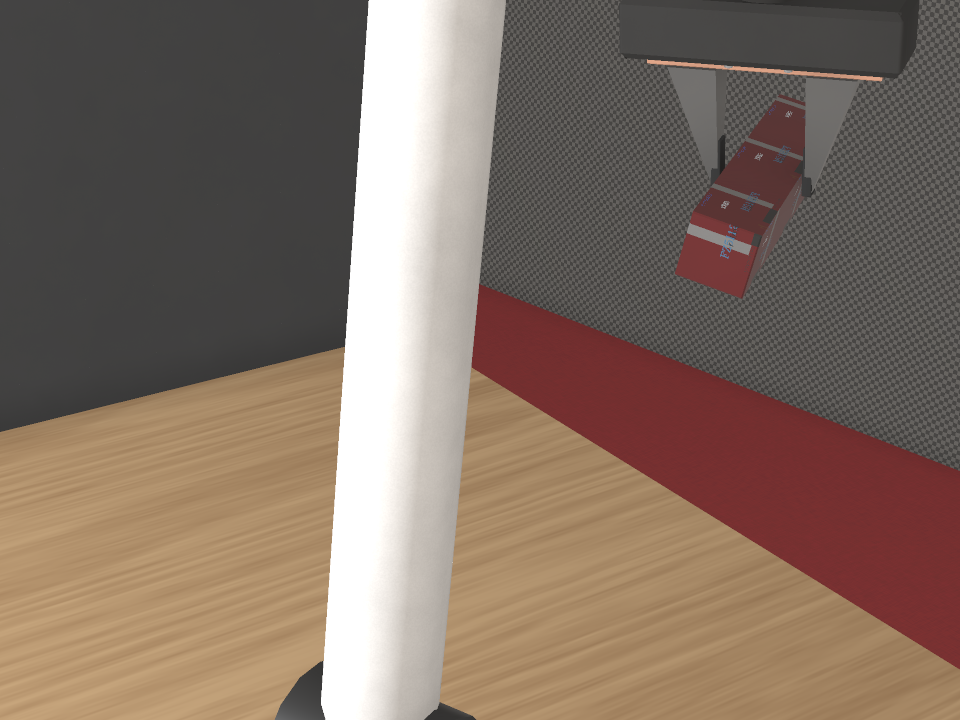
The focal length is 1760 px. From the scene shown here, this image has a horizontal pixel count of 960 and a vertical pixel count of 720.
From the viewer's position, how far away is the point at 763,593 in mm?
1128

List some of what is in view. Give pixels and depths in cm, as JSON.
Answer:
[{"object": "box", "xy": [748, 204], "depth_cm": 96.8}]

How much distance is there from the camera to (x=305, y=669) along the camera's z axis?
1.030 m

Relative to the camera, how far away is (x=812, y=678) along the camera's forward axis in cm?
104.3

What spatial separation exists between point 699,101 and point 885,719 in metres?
0.371

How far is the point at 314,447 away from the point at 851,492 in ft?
6.432

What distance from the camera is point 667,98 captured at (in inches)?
133.25

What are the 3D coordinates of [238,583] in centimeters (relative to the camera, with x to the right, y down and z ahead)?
(-15.3, 14.1, 111.2)

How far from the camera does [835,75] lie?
0.978 m

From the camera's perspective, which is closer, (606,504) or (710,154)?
(710,154)

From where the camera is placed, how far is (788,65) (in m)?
0.970

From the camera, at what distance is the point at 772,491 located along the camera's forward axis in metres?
3.070

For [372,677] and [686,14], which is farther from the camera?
[686,14]

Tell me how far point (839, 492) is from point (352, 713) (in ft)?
7.882

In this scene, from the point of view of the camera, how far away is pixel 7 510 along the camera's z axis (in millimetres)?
1183

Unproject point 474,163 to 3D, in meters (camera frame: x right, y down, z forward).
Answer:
(-0.002, -0.078, 0.695)

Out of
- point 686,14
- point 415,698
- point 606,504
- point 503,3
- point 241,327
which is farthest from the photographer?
point 241,327

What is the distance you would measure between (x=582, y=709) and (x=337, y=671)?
0.268 m
